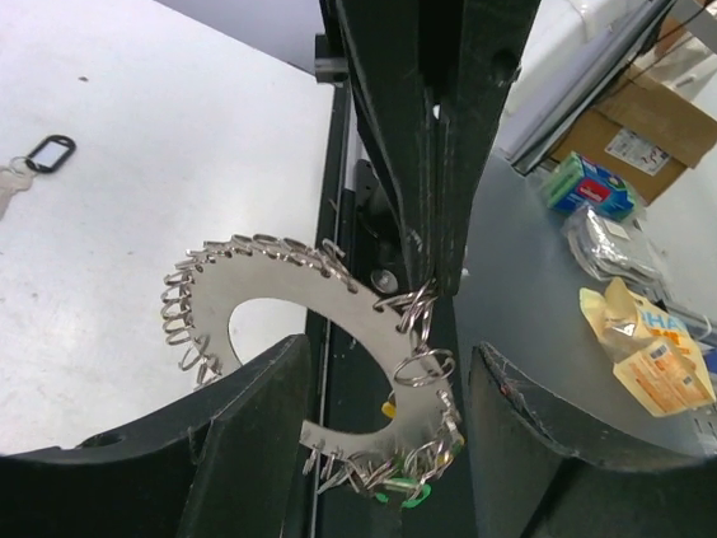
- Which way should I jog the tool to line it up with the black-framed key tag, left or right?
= left
